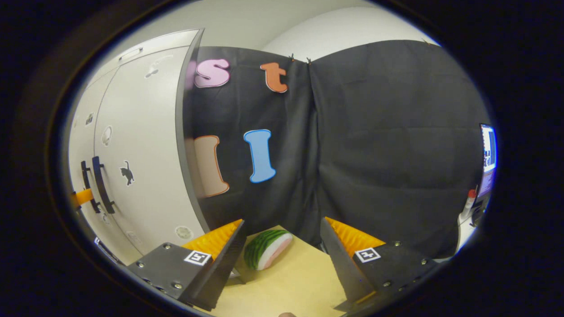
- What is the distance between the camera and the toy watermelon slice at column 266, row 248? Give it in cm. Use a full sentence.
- The toy watermelon slice at column 266, row 248 has a depth from the camera of 41.4 cm.
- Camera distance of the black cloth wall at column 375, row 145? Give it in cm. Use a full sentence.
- The distance from the camera to the black cloth wall at column 375, row 145 is 63.5 cm.
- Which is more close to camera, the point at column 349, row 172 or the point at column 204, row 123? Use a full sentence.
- When the point at column 349, row 172 and the point at column 204, row 123 are compared by distance to the camera, the closer is the point at column 204, row 123.
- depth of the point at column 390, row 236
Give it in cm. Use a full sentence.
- The point at column 390, row 236 sits 51.7 cm from the camera.
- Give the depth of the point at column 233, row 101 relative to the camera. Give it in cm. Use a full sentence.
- The point at column 233, row 101 lies at roughly 62.0 cm from the camera.
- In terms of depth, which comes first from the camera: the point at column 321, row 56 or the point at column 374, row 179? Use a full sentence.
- In the comparison between the point at column 321, row 56 and the point at column 374, row 179, the closer to the camera is the point at column 374, row 179.
